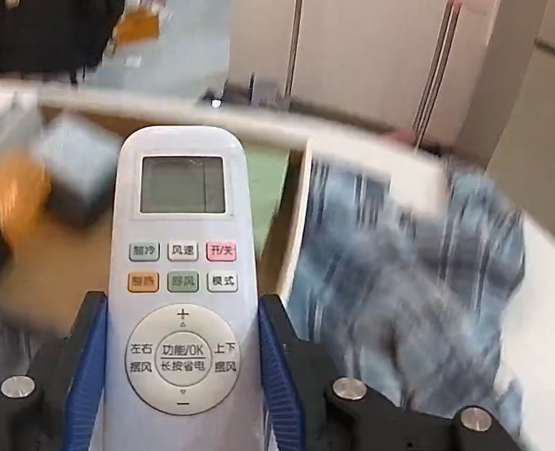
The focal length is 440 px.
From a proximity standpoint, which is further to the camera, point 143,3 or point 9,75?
point 143,3

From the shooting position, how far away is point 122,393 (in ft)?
0.328

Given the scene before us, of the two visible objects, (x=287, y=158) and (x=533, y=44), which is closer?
(x=287, y=158)

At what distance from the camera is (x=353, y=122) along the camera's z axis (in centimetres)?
167.1

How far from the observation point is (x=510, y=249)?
311mm

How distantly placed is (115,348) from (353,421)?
6.3cm

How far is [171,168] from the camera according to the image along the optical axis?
132 mm

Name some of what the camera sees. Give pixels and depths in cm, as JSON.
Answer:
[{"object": "orange case", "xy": [18, 193], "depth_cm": 26.5}, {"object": "white remote control", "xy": [184, 358], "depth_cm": 10.6}]

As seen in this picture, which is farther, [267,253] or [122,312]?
[267,253]

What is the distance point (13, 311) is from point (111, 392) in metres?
0.155

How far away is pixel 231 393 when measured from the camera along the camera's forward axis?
0.106 m

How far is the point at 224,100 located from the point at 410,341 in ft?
5.304

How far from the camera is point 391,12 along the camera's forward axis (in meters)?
1.341

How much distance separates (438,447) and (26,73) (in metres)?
1.595

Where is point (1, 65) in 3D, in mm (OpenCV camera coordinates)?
(-949, -564, 1252)

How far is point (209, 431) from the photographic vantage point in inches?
3.93

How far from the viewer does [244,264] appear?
123mm

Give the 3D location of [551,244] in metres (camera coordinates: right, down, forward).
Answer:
(0.268, 0.023, 0.366)
